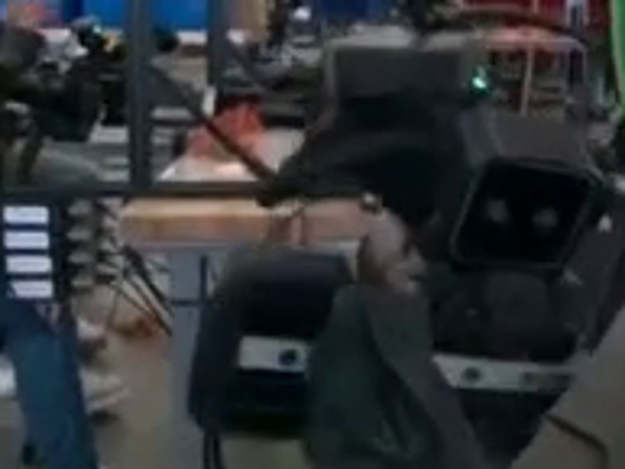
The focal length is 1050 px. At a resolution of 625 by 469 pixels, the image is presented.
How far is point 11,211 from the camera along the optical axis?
75.26 inches

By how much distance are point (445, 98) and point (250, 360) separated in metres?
0.142

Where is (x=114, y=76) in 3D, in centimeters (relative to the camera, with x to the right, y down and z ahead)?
(-34.8, -29.7, 207.2)

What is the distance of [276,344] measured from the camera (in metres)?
0.355

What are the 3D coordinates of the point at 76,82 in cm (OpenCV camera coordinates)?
(-40.0, -27.3, 199.8)

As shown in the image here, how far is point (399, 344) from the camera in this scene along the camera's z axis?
1.117ft

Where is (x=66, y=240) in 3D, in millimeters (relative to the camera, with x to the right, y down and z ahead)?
(-395, 7, 1928)

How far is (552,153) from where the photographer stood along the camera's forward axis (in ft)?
1.228

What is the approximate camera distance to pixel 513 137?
0.381 m

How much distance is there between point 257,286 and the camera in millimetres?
353

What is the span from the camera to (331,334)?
34.7 centimetres

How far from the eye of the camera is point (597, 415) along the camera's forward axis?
0.239 feet

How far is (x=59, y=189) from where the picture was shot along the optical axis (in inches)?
74.54
